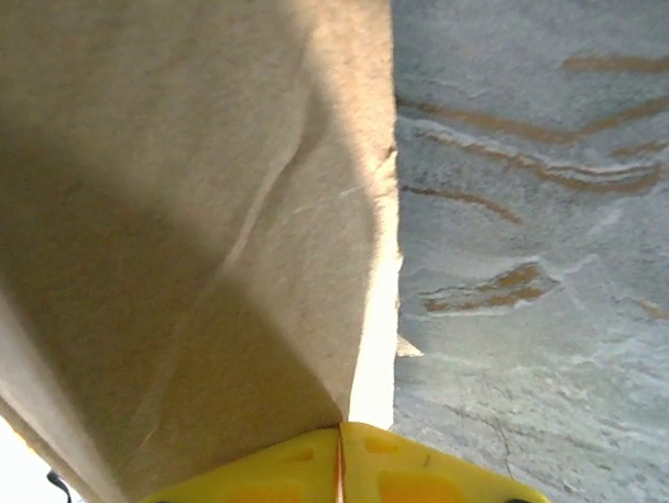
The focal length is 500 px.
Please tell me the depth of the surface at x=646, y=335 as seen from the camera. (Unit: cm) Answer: 6.4 centimetres.
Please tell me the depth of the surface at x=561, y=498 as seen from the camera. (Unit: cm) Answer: 8.9 centimetres.
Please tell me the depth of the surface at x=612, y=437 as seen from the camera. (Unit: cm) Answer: 7.5 centimetres.
